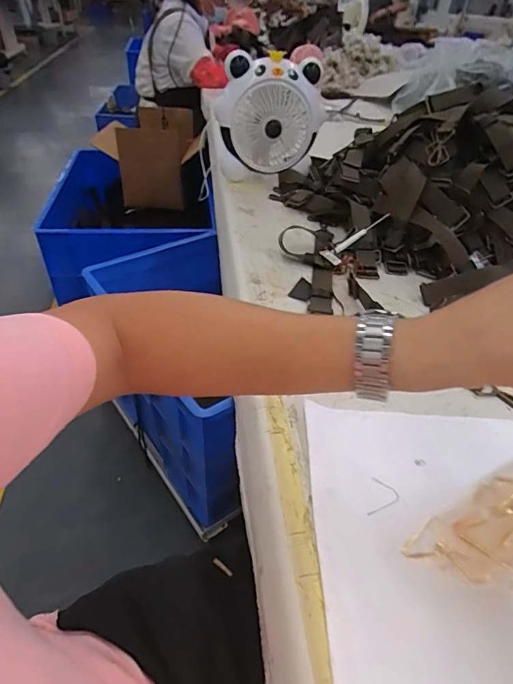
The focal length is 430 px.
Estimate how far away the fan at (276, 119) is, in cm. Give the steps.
Edges: (273, 53), (273, 174)
Actual span: about 28.6 cm
Span in the image = 174 - 53 = 121 px
Distance = focal length * actual span / span in the image = 430 * 28.6 / 121 = 101.6 cm
